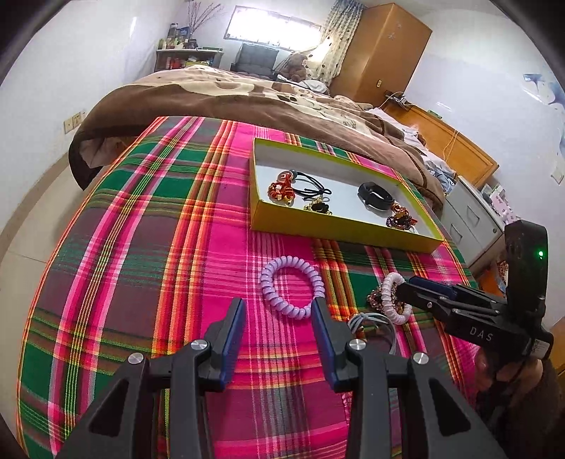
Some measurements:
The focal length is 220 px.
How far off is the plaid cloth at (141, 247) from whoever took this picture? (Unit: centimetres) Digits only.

15.0

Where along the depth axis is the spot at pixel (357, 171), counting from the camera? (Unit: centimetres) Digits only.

33.0

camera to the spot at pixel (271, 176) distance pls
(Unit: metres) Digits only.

0.274

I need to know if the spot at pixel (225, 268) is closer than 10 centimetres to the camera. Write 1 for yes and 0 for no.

0

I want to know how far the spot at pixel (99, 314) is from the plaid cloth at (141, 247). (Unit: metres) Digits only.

0.065

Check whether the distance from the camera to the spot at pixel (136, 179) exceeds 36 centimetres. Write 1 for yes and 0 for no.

0

